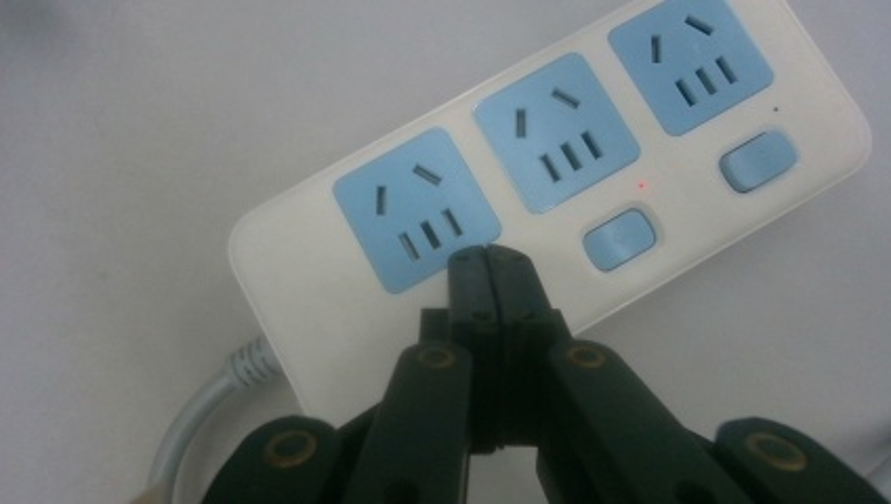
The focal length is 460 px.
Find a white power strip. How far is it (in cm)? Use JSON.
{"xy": [669, 129], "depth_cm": 12.0}
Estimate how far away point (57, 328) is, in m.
0.147
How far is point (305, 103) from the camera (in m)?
0.153
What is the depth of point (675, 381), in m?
0.143
